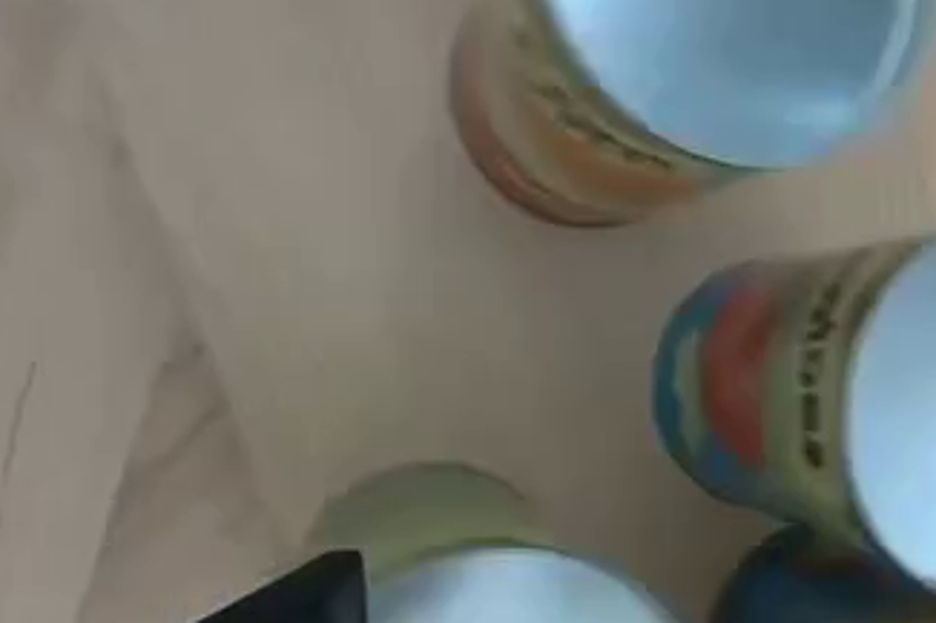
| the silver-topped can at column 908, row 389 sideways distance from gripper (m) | right 0.04 |
